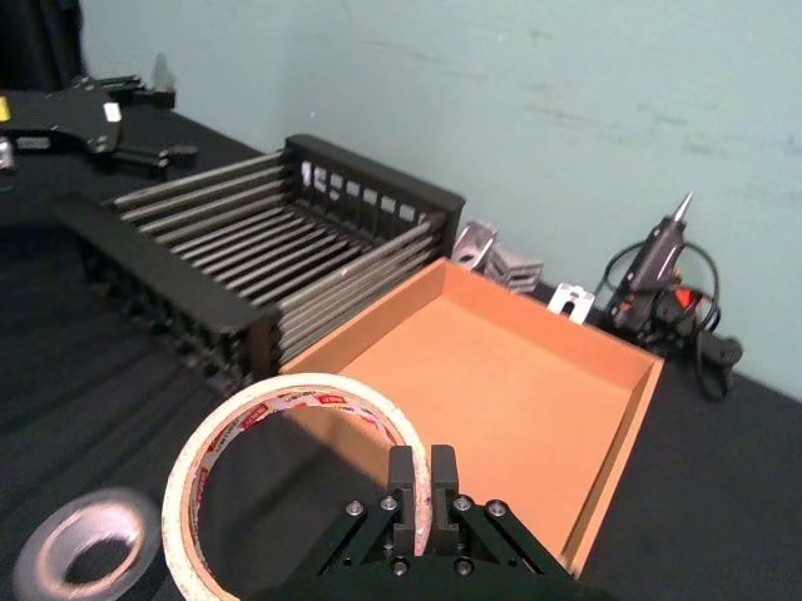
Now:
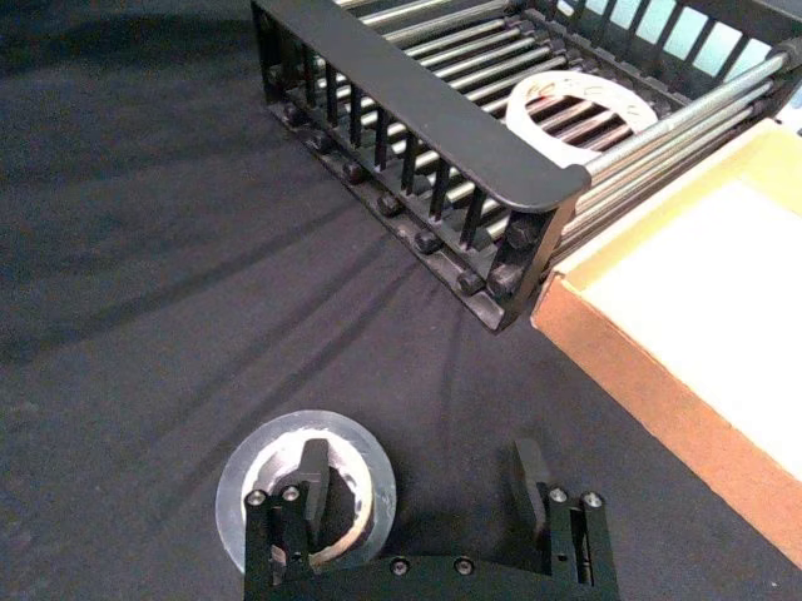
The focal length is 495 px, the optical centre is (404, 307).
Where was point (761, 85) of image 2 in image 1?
[422, 240]
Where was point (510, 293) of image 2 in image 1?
hidden
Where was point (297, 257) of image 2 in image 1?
[106, 392]
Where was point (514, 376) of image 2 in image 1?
[267, 448]
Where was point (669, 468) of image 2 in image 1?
[373, 489]
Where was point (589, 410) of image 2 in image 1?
[319, 461]
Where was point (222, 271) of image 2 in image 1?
[41, 411]
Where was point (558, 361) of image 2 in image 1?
[300, 433]
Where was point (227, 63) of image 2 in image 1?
[57, 258]
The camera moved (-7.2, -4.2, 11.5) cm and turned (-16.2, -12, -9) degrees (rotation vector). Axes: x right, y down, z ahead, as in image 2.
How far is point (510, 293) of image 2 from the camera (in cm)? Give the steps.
In image 1: hidden, so can't triangulate
Depth by eye: about 21.2 cm
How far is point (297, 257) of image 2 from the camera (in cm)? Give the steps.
In image 1: (106, 392)
Lens distortion: small
Corrected for the turn = (106, 392) rotated by (16.2, 12, 9) degrees = (234, 214)
Disparity in x = 234 - 297 = -63 px
Pixels from centre = 234 - 404 = -170 px
Depth = (focal length * move right - pixels from centre * move ahead) / disparity = (495 * (-7.2) - (-170) * 11.5) / (-63) = (-3564 - (-1955)) / (-63) = -1609 / (-63) = 25.5 cm
